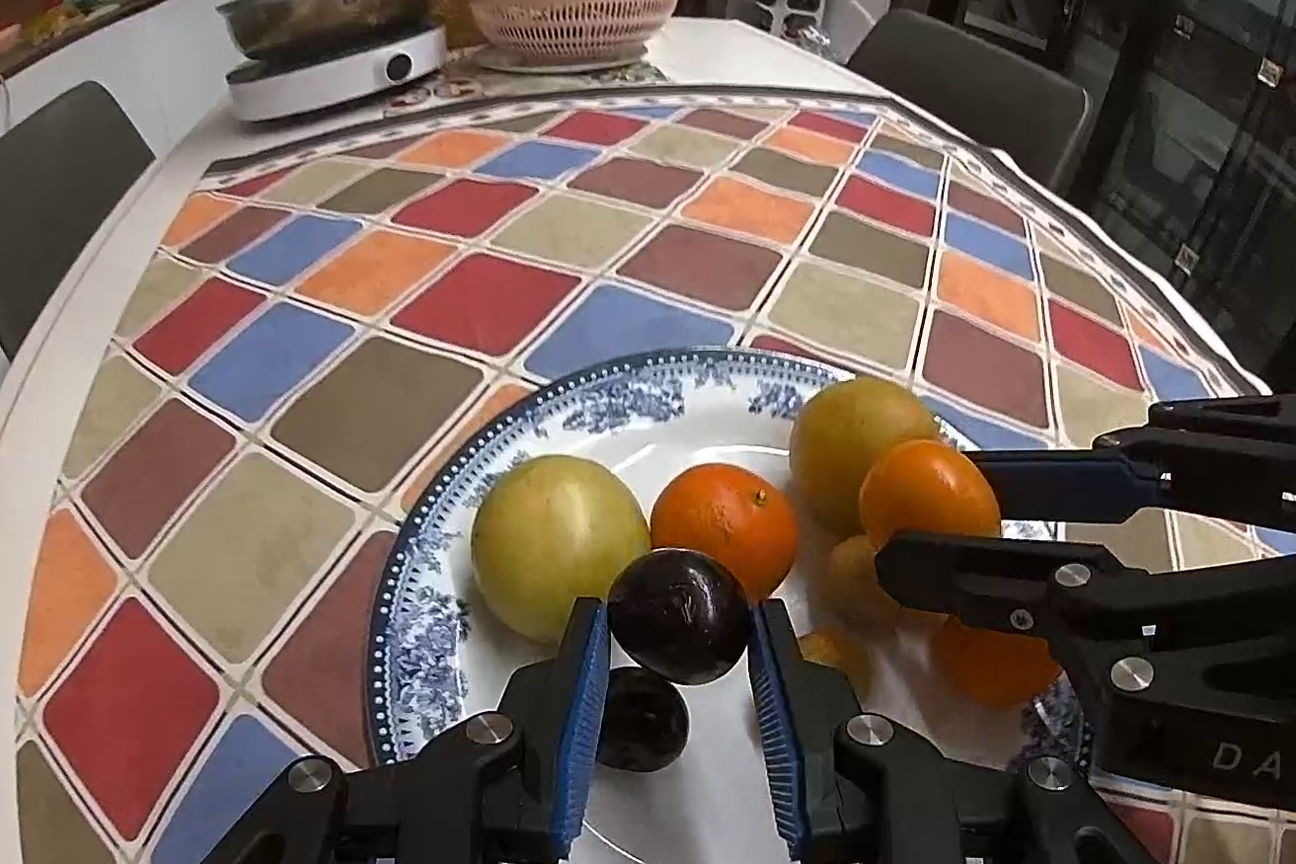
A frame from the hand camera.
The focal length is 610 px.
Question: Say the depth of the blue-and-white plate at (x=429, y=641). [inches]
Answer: 5.9

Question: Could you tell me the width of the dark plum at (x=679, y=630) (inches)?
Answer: 1.1

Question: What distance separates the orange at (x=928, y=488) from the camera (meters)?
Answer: 0.137

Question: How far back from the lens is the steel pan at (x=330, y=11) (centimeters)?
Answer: 36.9

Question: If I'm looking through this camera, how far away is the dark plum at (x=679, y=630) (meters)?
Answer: 0.107

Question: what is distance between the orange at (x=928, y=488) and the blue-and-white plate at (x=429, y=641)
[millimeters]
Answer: 134

